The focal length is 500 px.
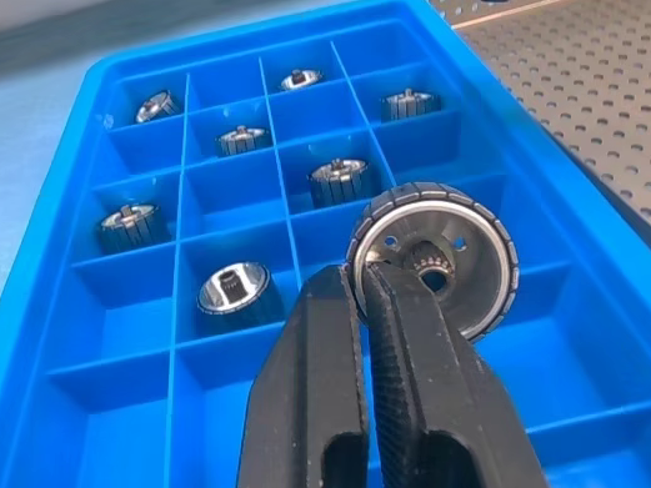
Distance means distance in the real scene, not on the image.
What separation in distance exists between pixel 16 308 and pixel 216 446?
89 millimetres

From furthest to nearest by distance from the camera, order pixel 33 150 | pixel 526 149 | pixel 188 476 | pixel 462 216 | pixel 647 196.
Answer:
pixel 33 150, pixel 647 196, pixel 526 149, pixel 188 476, pixel 462 216

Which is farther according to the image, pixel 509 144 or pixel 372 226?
pixel 509 144

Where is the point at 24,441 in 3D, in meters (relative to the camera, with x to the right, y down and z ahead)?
(-0.098, 0.065, 0.153)

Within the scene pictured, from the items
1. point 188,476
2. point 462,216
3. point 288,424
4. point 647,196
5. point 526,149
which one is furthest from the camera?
point 647,196

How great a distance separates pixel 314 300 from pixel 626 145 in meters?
0.302

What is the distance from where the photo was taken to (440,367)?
67 mm

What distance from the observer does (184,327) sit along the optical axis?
18.8 cm

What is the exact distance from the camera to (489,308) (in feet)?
0.343

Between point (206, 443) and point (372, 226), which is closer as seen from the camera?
point (372, 226)

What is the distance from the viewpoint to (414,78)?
0.295m

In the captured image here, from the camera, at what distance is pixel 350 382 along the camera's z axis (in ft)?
0.210

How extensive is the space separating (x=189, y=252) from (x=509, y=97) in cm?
16.5

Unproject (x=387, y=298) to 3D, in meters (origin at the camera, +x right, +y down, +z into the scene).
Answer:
(0.010, 0.009, 0.082)

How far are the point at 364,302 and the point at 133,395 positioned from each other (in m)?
0.127

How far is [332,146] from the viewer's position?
25.3 centimetres

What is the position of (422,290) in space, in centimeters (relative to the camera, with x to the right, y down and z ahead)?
(1.6, 0.8, 8.2)

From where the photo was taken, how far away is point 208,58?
1.063ft

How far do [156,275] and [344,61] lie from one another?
0.204 metres

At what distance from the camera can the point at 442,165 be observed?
0.899ft

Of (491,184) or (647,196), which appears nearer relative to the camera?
(491,184)

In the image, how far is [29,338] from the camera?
170 millimetres

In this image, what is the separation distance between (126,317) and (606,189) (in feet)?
0.754
